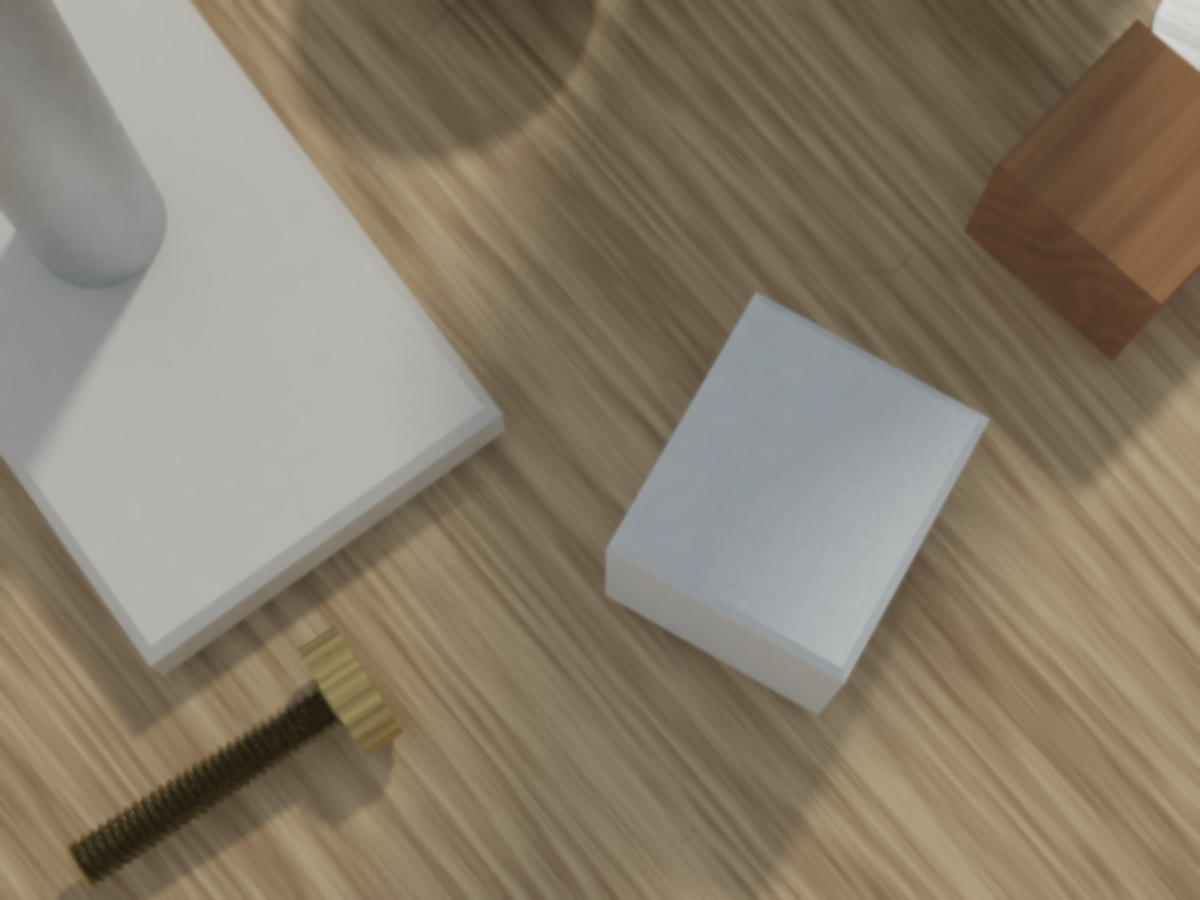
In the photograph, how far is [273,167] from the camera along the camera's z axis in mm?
350

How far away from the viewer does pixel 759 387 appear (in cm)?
31.4

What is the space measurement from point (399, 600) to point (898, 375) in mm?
88

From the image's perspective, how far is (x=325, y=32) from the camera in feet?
1.22

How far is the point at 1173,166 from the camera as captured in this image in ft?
1.09

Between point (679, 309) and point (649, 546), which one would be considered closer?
point (649, 546)

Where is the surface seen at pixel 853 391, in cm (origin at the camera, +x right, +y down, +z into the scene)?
(3.6, -0.8, 31.4)

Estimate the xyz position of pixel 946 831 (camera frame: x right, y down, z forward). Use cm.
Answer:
(5.3, 5.8, 34.1)

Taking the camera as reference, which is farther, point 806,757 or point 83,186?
point 806,757

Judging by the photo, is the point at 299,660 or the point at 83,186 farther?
the point at 299,660

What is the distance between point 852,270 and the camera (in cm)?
36.2

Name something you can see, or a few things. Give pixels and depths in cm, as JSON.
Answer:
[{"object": "block", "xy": [789, 503], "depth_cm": 31.0}]

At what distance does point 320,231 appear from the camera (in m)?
0.35

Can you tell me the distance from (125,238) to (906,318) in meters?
0.12

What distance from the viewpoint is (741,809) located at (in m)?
0.34

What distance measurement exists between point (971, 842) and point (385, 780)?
90 millimetres

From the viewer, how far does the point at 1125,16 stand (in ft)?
1.22

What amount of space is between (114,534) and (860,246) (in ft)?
0.42
